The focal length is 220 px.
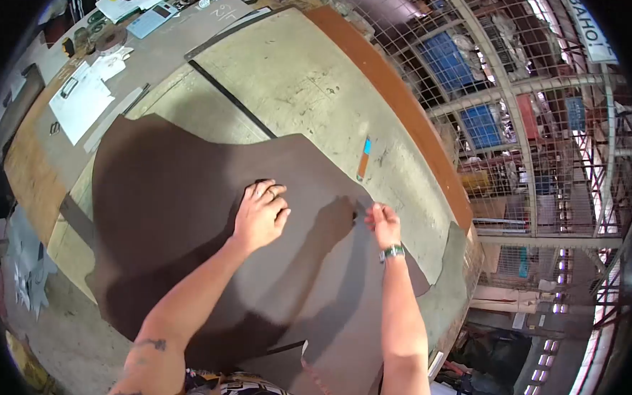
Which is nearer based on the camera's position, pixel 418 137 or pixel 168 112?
pixel 168 112

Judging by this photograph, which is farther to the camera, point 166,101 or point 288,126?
point 288,126

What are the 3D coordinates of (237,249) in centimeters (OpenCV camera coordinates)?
(-15.3, 9.9, 39.8)

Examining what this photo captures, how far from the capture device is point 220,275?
1.199 feet

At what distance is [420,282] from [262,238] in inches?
27.97

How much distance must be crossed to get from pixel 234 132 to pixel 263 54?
260mm

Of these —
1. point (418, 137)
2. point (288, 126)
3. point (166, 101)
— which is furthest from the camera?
point (418, 137)

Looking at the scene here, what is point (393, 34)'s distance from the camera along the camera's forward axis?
841mm

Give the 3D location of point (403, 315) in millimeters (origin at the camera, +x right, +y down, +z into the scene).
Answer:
(163, 216, 340)

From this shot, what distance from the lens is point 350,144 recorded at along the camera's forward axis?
63.6 cm

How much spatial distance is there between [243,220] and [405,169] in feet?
2.00

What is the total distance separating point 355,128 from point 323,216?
0.975 ft

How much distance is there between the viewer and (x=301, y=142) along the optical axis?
542mm

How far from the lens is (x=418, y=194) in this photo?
80.4 centimetres

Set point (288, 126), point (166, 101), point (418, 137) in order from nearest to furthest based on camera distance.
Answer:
1. point (166, 101)
2. point (288, 126)
3. point (418, 137)

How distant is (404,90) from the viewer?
2.757 feet

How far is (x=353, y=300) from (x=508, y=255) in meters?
1.70

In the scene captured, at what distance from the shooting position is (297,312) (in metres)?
0.50

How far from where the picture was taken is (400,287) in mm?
391

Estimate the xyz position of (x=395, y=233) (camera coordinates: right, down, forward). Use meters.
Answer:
(0.182, 0.080, 0.473)

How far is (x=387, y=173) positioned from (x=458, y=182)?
701 mm

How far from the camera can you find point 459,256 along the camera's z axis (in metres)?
1.04
